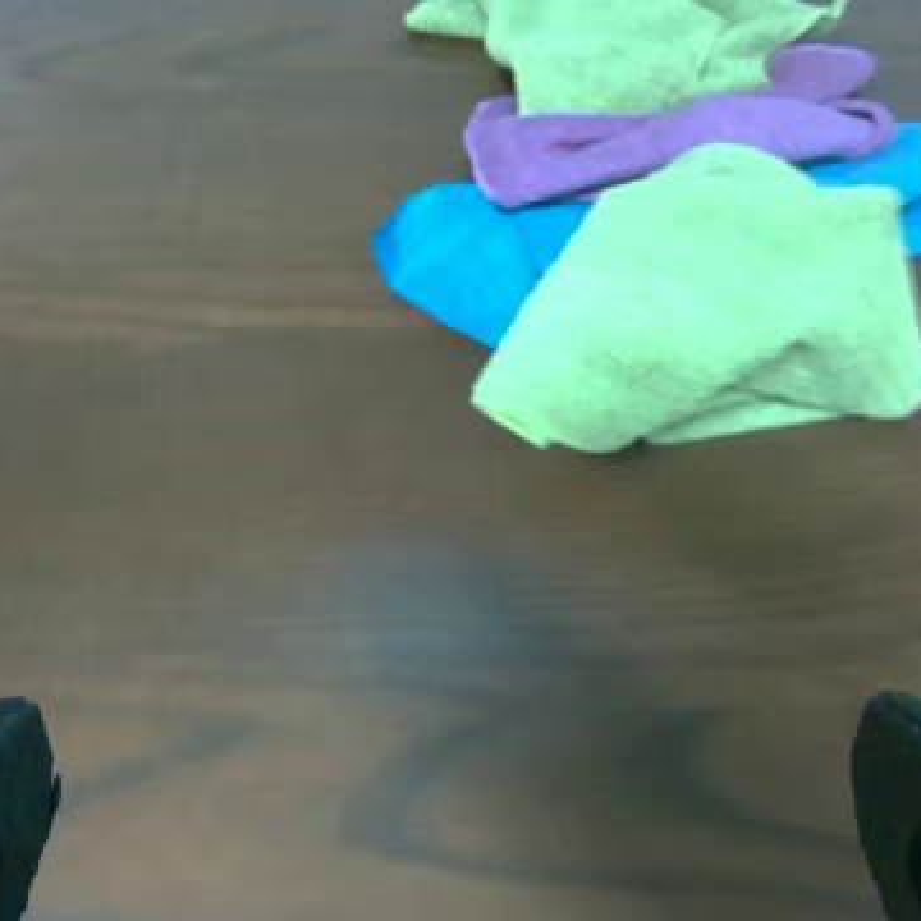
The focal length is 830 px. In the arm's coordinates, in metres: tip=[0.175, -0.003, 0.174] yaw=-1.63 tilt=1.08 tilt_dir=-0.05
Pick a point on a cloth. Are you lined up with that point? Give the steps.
Cloth: at (717, 321)
Going straight down, the gripper lands: below the image
Error right in the image: about 0.093 m
Error up in the image: about 0.180 m
Image right, in the arm's axes = (cos(yaw), sin(yaw)) = (cos(-1.63), sin(-1.63)) = (-0.059, -0.998)
Image up, in the arm's axes = (-sin(yaw), cos(yaw)) = (0.998, -0.059)
Move = error right * image right + error up * image up = 0.093 * (-0.059, -0.998) + 0.180 * (0.998, -0.059) = (0.174, -0.103) m
Target = tip + move = (0.175, -0.003) + (0.174, -0.103) = (0.349, -0.106) m
Length of the move = sqrt(0.174^2 + (-0.103)^2) = 0.202 m
Lined up (within 0.02 m)? 0.202 >= 0.02, so no
